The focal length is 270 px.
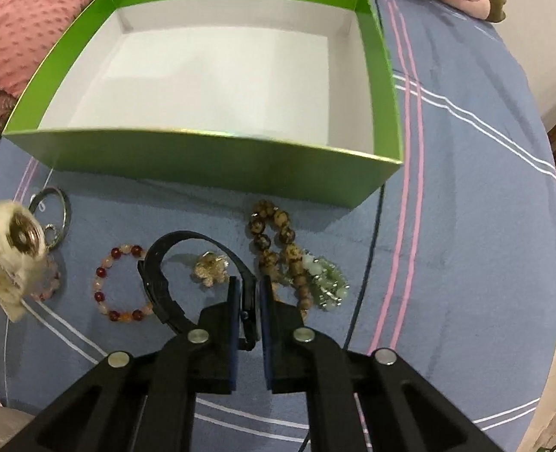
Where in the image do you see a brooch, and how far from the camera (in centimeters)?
(211,270), 15.5 centimeters

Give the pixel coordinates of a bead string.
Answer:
(277, 238)

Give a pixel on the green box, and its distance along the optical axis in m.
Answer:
(213, 161), 0.133 m

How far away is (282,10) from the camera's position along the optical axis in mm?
196

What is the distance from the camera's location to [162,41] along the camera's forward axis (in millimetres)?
208

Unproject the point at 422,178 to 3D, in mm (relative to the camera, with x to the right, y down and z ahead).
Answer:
(117, -37, 188)

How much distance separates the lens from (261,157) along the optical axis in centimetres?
12.2

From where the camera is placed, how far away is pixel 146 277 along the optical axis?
132 mm

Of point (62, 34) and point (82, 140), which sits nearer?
point (82, 140)

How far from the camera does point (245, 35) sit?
0.212 metres

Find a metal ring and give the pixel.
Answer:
[63,198]

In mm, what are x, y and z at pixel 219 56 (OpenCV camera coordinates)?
(-51, -158, 204)

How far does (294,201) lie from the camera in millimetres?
176

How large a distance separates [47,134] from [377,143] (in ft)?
0.649

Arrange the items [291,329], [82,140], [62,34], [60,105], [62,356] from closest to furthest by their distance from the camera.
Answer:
[291,329] → [82,140] → [62,356] → [60,105] → [62,34]

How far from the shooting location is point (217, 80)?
196 mm

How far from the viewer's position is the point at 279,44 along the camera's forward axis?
0.211m

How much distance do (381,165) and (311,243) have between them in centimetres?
7.5

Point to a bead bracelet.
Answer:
[118, 281]

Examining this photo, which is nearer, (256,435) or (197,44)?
(256,435)

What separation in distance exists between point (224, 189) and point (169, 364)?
0.130 meters

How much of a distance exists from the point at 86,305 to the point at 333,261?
180 mm

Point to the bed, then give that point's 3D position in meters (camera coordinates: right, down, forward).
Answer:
(471, 238), at (0.164, 0.012, 0.179)
